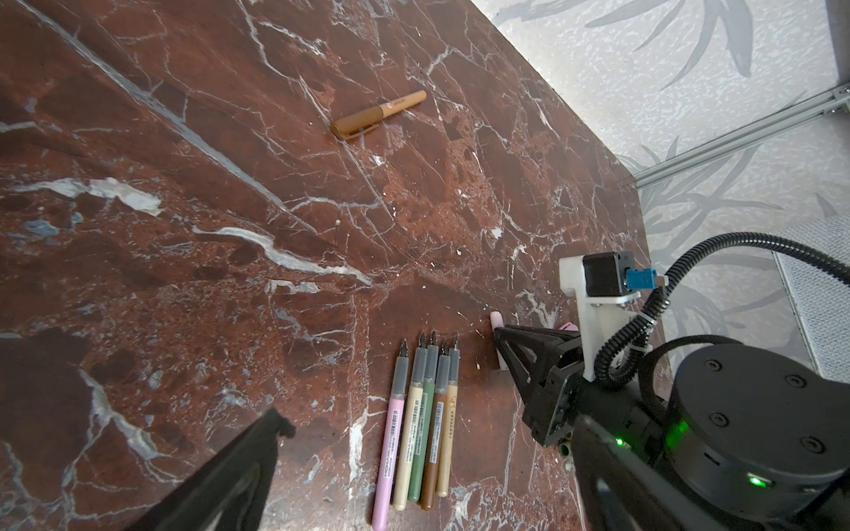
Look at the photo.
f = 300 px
For the hand to aim right at the brown pen at (361,122), up or down according to its camera?
Answer:
up
how far ahead of the gripper tips is the brown pen at (361,122) along its axis
Answer:
9.6 inches
Along the approach direction, how far must the gripper still advance to reach the pink pen at (399,380)?
Answer:
4.6 inches
